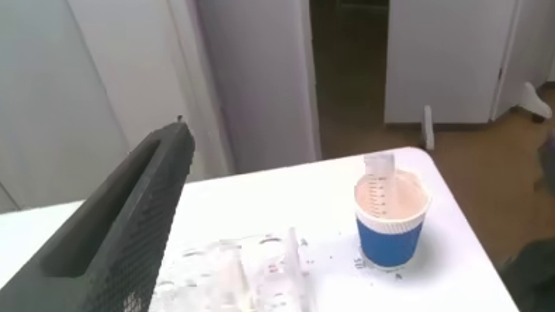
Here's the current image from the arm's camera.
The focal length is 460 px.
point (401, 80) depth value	159 cm
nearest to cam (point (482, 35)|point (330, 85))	point (482, 35)
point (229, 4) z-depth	113 cm
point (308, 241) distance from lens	52 cm
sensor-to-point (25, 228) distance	59 cm
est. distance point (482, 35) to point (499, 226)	62 cm
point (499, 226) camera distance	134 cm
